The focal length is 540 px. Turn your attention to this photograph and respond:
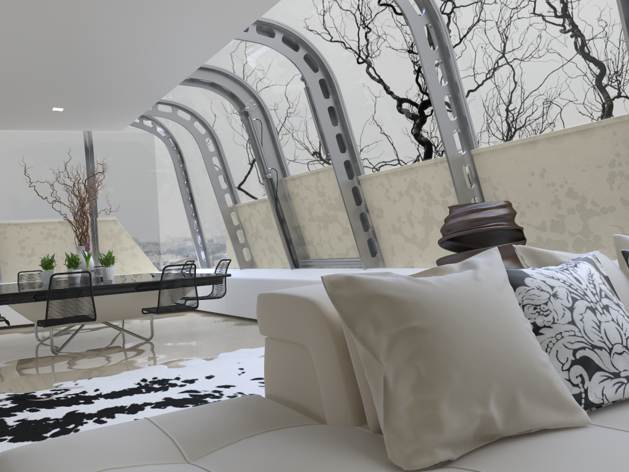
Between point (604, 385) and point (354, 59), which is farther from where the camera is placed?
point (354, 59)

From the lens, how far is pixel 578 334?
1.59 m

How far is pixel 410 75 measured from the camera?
4940 mm

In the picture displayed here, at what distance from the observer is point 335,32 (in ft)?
17.4

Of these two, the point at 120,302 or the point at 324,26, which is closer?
the point at 324,26

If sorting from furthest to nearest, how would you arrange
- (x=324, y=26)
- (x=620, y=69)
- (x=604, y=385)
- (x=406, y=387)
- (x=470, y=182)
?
(x=324, y=26) > (x=470, y=182) > (x=620, y=69) > (x=604, y=385) > (x=406, y=387)

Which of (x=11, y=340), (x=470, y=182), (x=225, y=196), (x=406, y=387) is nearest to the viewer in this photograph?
(x=406, y=387)

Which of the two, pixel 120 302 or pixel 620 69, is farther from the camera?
pixel 120 302

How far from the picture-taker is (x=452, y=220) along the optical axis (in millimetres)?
3642

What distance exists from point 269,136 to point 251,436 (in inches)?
227

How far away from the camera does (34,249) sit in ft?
30.0

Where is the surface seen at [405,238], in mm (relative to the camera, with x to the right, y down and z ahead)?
(939, 22, 5606)

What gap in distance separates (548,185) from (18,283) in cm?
667

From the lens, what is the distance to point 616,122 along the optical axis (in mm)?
3597

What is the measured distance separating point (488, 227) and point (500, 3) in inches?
69.7

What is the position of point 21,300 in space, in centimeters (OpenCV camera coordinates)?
(-270, 59, 502)

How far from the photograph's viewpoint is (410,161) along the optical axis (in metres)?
5.28

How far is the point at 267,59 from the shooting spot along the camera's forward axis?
20.2 feet

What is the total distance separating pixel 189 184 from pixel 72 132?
2.05 metres

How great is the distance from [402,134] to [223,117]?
135 inches

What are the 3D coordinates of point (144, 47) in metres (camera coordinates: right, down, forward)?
(-1.54, -1.71, 4.94)

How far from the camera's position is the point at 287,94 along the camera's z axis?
21.3ft

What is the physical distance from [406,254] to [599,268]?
3.73 meters
